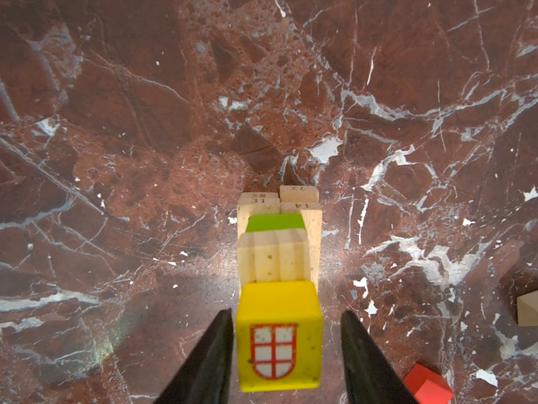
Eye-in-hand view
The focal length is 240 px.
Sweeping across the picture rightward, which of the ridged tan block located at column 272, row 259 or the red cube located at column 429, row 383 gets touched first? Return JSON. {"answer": "the ridged tan block"}
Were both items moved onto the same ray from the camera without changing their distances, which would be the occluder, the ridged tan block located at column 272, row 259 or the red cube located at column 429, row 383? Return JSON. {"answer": "the ridged tan block"}
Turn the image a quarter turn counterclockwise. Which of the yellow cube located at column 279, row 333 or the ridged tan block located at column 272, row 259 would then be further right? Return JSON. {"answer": "the yellow cube"}
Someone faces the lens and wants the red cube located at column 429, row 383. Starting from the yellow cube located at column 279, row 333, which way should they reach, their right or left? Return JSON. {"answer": "left"}
